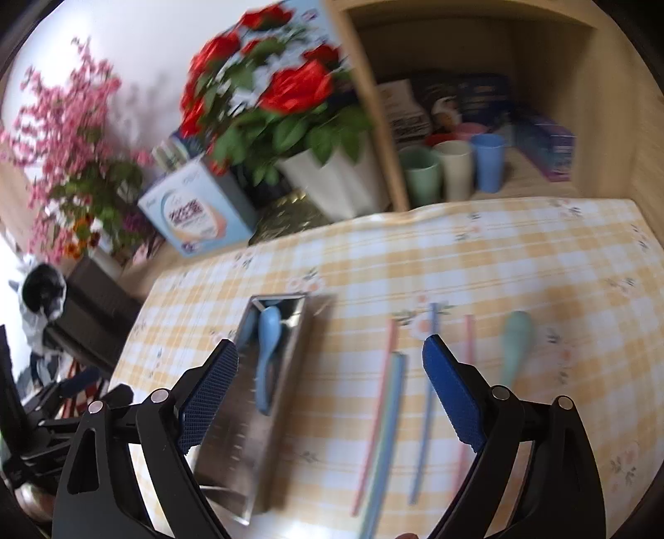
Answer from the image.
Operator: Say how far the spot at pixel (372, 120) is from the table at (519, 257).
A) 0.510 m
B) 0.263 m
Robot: B
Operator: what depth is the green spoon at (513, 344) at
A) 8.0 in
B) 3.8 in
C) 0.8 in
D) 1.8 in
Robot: A
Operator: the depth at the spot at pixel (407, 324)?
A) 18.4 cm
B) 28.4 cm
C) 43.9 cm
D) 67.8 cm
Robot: B
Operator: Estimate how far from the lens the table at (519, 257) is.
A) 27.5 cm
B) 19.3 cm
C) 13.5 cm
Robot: A
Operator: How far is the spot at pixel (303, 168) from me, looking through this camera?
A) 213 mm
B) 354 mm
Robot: B
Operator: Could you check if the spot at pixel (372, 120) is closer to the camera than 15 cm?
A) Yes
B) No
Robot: B
